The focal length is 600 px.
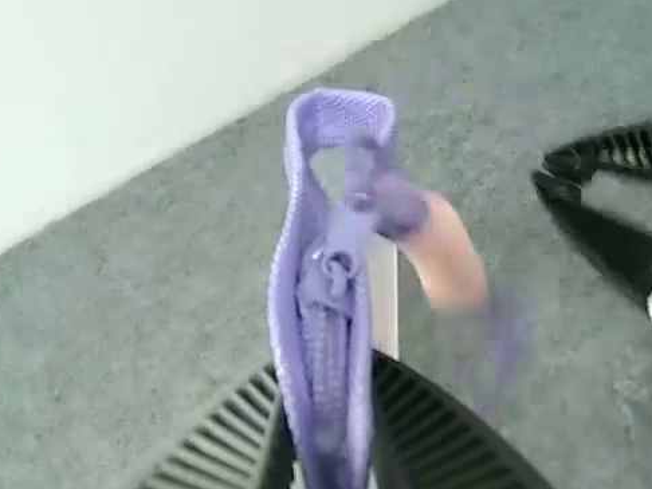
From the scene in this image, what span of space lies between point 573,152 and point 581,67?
0.343 meters

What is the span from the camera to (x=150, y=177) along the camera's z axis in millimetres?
514

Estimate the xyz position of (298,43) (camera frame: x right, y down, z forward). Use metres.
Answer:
(-0.024, -0.175, 0.534)

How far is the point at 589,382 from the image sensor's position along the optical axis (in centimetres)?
33.7

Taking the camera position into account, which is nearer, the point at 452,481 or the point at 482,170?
the point at 452,481

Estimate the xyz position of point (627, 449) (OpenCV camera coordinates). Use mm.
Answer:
(160, 109, 312)

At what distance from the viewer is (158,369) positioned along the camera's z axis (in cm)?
39.9

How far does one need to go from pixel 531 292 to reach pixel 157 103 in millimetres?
324

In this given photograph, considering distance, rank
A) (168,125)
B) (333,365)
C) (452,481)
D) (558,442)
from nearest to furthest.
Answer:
(452,481), (333,365), (558,442), (168,125)

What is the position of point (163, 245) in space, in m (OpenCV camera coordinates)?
(-0.122, 0.001, 0.464)

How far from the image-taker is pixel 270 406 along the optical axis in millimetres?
107

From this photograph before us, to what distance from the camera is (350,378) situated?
0.378 ft

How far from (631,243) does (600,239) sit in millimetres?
10

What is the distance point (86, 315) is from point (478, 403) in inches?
10.86

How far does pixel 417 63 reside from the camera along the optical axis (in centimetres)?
53.9

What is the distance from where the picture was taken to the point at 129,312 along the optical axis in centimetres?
43.2

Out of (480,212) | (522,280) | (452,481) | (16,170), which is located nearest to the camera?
(452,481)

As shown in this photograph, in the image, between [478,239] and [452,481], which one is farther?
[478,239]

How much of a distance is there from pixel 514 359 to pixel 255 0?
13.48 inches

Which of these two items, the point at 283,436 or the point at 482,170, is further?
the point at 482,170

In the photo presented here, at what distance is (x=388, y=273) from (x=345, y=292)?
0.951 feet

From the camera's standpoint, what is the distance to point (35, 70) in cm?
43.9

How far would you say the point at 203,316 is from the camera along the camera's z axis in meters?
0.417
